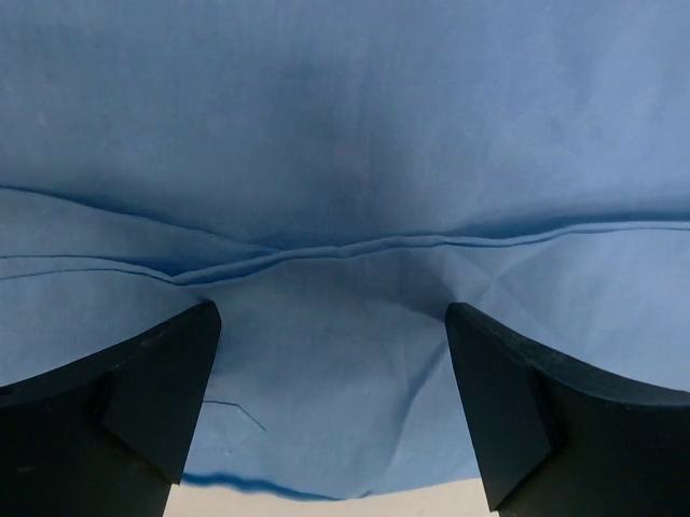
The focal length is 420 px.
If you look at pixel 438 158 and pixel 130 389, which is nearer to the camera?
pixel 130 389

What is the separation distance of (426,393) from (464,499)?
0.284ft

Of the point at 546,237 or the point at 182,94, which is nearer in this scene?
the point at 182,94

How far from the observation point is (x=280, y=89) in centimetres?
11.5

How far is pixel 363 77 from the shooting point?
0.380 feet

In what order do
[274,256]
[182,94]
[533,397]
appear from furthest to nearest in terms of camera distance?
[274,256], [182,94], [533,397]

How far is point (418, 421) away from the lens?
19.0 cm

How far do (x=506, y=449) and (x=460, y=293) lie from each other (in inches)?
2.70

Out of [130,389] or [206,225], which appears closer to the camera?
[130,389]

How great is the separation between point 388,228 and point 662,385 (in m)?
0.17

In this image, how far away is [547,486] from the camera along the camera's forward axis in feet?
0.25

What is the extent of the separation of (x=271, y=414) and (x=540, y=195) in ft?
0.44

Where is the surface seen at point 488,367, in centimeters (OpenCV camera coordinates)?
(3.6, 2.6, 10.7)

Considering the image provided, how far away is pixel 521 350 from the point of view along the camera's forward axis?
3.80 inches

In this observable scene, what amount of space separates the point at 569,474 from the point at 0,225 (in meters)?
0.15

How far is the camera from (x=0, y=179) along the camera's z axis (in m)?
0.12

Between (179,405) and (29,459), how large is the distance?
54 mm

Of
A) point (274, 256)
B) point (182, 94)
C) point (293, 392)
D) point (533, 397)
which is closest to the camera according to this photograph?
point (533, 397)

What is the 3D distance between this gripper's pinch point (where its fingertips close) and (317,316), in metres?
0.007

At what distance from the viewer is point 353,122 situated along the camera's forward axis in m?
0.12

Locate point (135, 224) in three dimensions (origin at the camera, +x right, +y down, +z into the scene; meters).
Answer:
(-0.064, -0.012, 0.127)

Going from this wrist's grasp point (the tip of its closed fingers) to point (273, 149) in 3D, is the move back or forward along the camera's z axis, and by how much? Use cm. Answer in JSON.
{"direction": "back", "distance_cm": 2.8}

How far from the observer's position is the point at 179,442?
0.380ft

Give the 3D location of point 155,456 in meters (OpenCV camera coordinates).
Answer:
(-0.047, 0.047, 0.102)

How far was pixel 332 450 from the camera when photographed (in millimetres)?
192

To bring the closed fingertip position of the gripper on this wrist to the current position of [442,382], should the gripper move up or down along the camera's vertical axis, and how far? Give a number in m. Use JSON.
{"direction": "down", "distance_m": 0.034}

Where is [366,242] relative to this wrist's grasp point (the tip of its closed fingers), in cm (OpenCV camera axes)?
(1.2, -2.3, -0.8)
